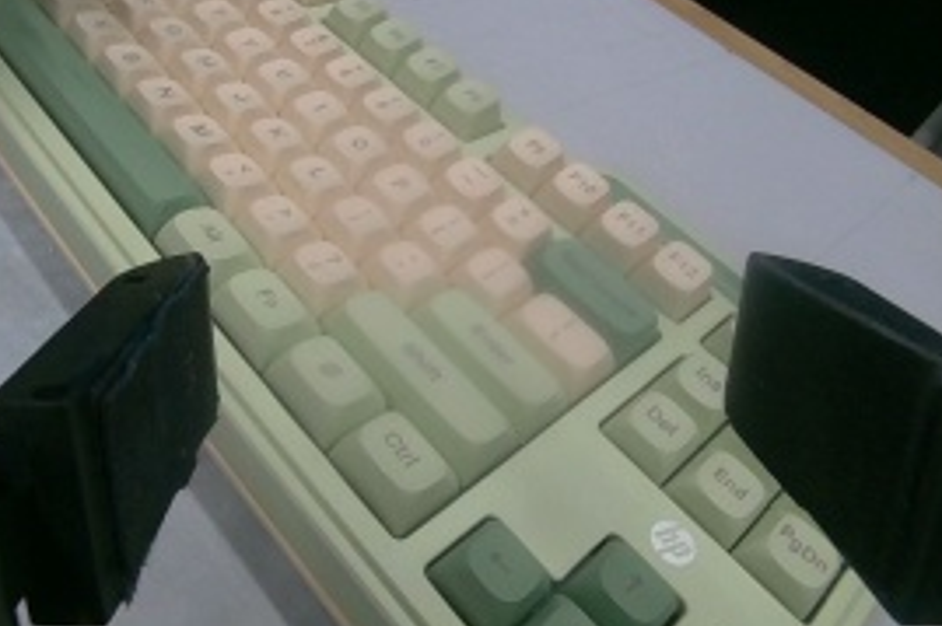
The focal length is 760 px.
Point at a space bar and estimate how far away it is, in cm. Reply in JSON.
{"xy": [127, 155], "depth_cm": 19.4}
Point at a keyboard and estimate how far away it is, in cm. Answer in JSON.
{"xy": [534, 522], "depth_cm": 15.8}
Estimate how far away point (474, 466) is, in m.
0.160
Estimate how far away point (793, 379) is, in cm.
8.8
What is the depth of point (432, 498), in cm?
15.2
